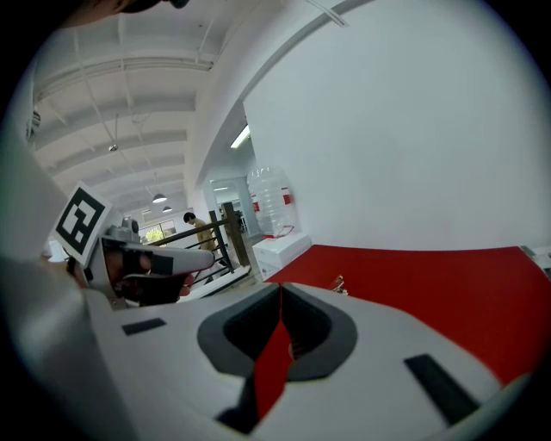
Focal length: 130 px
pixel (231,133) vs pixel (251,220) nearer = pixel (231,133)
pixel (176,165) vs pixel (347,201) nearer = pixel (347,201)
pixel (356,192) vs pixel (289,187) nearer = pixel (356,192)
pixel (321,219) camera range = 76 cm
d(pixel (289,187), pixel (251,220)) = 450 cm
